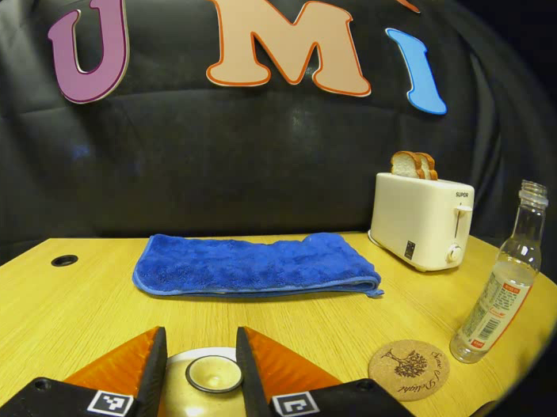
estimated depth of the spot at (x=220, y=89) (cm): 42
Euclidean the spot at (x=356, y=227)–the spot at (x=220, y=89) (cm): 43
farther target (the spot at (x=343, y=259), the spot at (x=162, y=285)): spot at (x=343, y=259)
Distance (the spot at (x=343, y=259), the spot at (x=239, y=176)) (cm): 26
the spot at (x=162, y=285)–the spot at (x=152, y=162) distance (cm): 28
farthest of the spot at (x=77, y=115) and the spot at (x=356, y=227): spot at (x=356, y=227)
the spot at (x=239, y=176) distance from viewpoint (cm): 48
